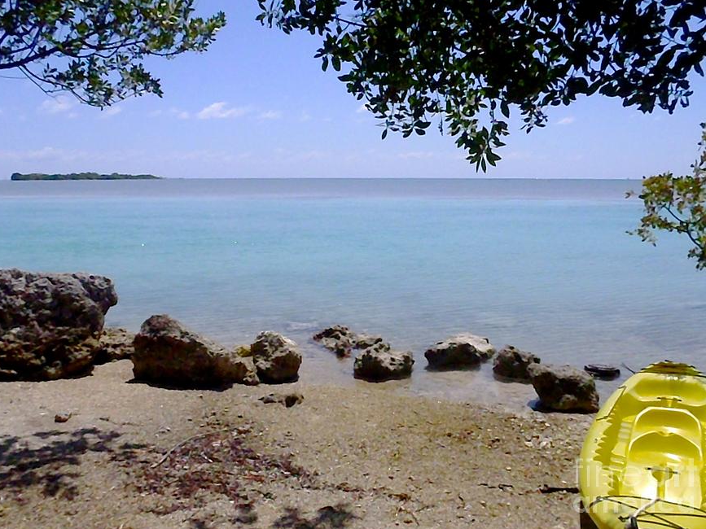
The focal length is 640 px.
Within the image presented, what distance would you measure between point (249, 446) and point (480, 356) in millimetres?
5729

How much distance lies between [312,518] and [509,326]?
968 centimetres

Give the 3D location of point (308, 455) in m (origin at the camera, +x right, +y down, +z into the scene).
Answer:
(-0.40, 1.69, 5.70)

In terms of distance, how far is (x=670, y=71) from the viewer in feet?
9.37

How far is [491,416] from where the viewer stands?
24.6 ft

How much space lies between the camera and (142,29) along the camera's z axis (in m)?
5.78

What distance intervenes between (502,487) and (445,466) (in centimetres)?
58

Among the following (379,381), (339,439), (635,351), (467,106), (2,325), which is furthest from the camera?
(635,351)

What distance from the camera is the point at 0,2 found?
5.33m

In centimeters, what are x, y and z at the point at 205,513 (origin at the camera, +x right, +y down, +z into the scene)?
(-99, 168, 431)

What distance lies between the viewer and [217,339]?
40.0ft

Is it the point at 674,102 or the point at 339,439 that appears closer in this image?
the point at 674,102

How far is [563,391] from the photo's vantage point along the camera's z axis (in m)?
8.02

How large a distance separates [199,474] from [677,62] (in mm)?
4203

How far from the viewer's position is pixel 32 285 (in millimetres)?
7963

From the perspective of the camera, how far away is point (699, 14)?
268cm

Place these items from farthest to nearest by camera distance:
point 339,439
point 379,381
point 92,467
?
point 379,381 → point 339,439 → point 92,467

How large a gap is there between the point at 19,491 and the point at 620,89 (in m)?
4.51

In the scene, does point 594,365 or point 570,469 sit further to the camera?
point 594,365

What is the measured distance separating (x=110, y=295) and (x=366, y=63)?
240 inches

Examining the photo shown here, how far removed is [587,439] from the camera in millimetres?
4852

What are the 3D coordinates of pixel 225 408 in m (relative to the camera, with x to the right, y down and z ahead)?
(-1.39, 1.57, 7.03)

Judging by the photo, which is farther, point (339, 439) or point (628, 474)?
point (339, 439)
